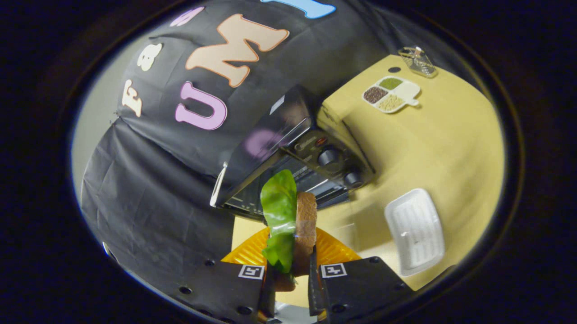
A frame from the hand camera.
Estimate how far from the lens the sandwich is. 11.0 centimetres
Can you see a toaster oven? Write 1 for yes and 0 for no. 1
